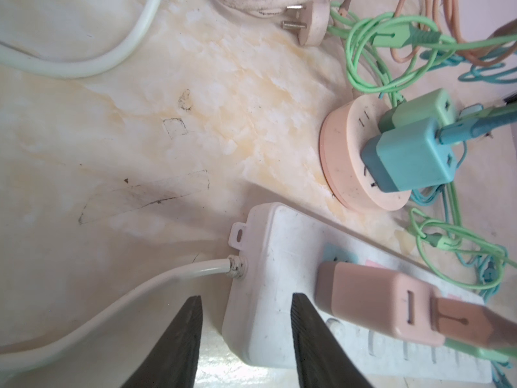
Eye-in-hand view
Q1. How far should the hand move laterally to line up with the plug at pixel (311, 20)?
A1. right by 5.7 cm

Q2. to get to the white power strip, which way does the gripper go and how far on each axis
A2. right by 2.3 cm, up by 0.5 cm, forward by 3.5 cm

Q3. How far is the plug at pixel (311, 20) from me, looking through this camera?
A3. 17.8 cm

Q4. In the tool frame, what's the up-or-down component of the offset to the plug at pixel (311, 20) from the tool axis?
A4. up by 12.0 cm

